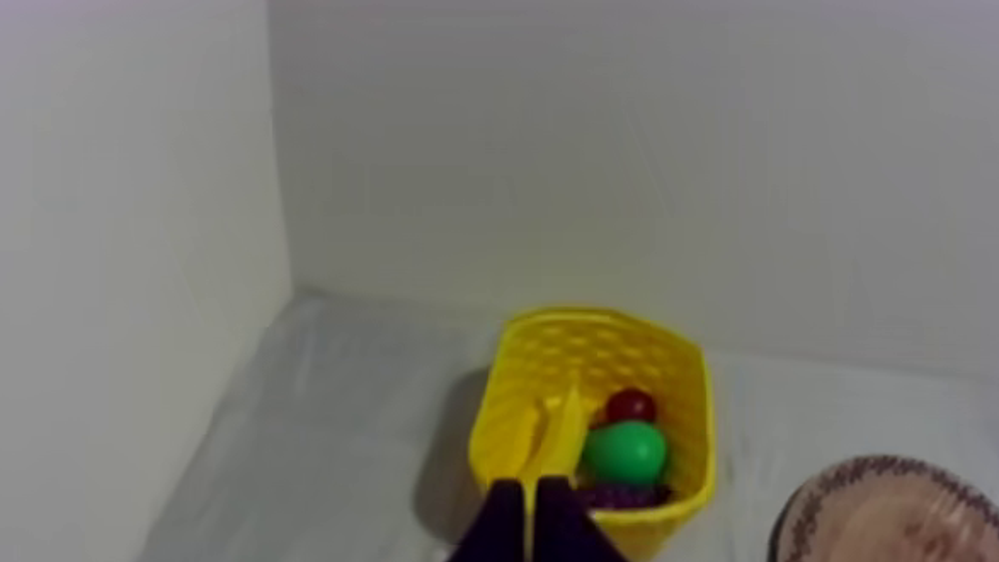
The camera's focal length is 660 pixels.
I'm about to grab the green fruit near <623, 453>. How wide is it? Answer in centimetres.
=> 7.6
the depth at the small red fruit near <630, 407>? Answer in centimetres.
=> 63.2
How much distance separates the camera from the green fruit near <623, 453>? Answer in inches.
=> 22.6
